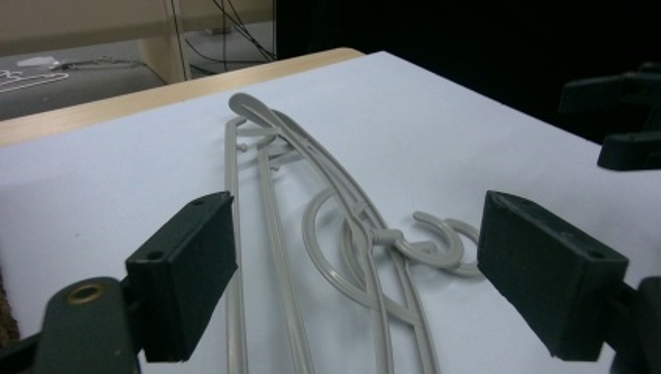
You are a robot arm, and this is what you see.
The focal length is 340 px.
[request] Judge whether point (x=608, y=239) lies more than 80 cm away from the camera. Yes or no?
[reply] no
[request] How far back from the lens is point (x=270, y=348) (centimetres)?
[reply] 21.6 cm or so.
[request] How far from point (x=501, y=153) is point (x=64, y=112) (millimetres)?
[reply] Close to 549 mm.
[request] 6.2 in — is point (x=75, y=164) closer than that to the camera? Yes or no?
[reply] no
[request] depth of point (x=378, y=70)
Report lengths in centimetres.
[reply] Point (x=378, y=70) sits about 58.2 cm away.
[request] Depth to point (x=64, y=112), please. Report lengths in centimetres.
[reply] 42.0 cm.
